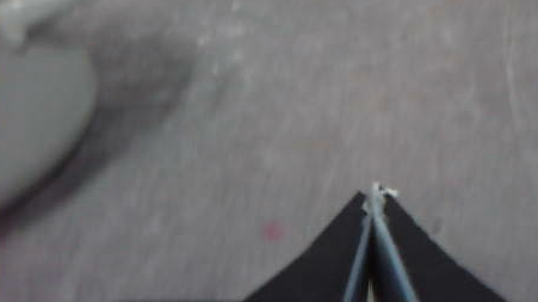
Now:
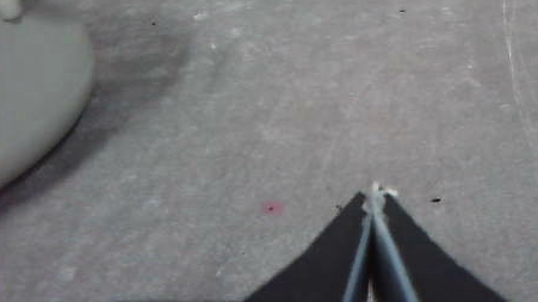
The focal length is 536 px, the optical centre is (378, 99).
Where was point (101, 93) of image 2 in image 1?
[103, 117]
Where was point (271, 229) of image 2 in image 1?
[270, 257]
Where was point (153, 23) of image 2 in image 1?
[156, 48]
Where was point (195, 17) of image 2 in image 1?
[197, 42]
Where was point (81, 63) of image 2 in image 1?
[85, 88]
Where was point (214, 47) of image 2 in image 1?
[216, 72]
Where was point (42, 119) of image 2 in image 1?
[45, 144]
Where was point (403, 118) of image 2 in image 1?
[404, 145]
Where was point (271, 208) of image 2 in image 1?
[271, 233]
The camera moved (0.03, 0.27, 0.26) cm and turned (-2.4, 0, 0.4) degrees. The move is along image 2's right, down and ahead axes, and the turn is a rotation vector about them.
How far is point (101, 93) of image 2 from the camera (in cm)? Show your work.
Match in image 1: (103, 117)
Lens distortion: small
Corrected for the turn = (103, 117) rotated by (2.4, 0, -0.4) degrees = (103, 96)
Disparity in y = 96 − 93 = 3 px, too small to triangulate
Depth by eye ≈ 38.8 cm
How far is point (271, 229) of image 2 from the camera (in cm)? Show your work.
Match in image 1: (270, 257)
Lens distortion: small
Corrected for the turn = (270, 257) rotated by (2.4, 0, -0.4) degrees = (272, 234)
Disparity in y = 234 − 229 = 5 px, too small to triangulate
Depth by eye ≈ 27.7 cm
